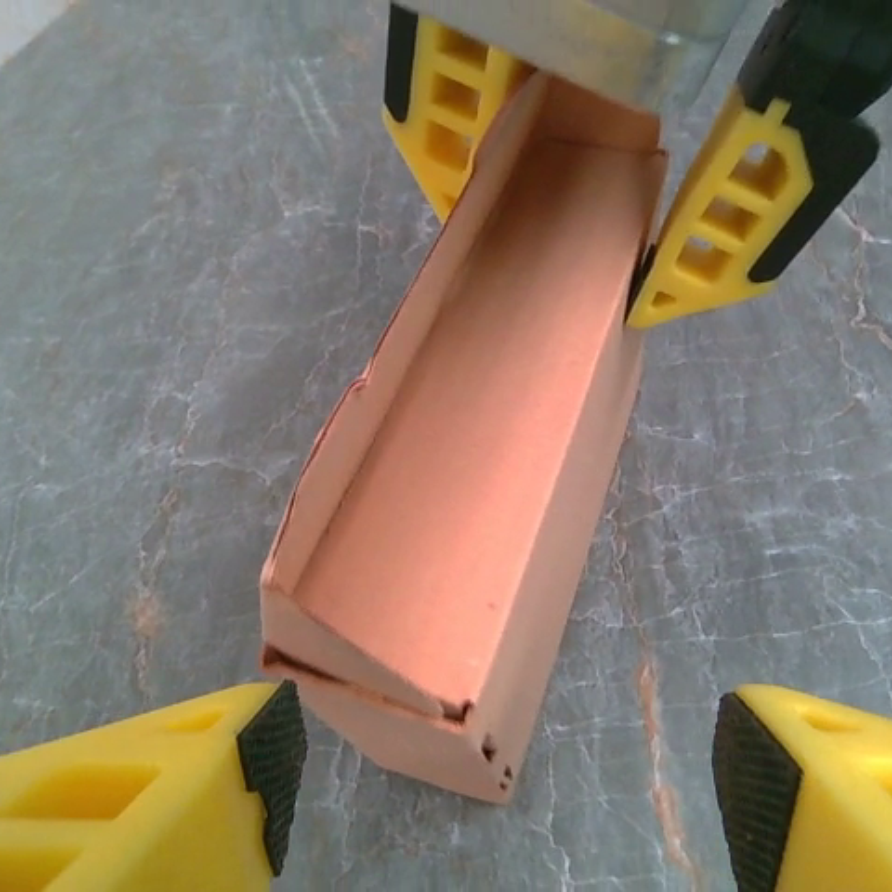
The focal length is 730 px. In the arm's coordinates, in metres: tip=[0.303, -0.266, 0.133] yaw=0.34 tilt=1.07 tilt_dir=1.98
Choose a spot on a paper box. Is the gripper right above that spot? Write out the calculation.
Paper box: pixel (472, 467)
Spot straight below the gripper: (568, 842)
Gap right in the image ≈ -0.009 m
Gap up in the image ≈ 0.051 m
Image right, in the arm's axes = (cos(yaw), sin(yaw)) = (cos(0.34), sin(0.34)) = (0.943, 0.333)
Image up, in the arm's axes = (-sin(yaw), cos(yaw)) = (-0.333, 0.943)
Move = gap right · image right + gap up · image up = -0.009 · (0.943, 0.333) + 0.051 · (-0.333, 0.943) = (-0.025, 0.045) m
New position = tip + move = (0.303, -0.266) + (-0.025, 0.045) = (0.278, -0.221) m
Length of the move = √((-0.025)² + 0.045²) = 0.051 m
Lined up (within 0.02 m)? 0.051 ≥ 0.02, so no
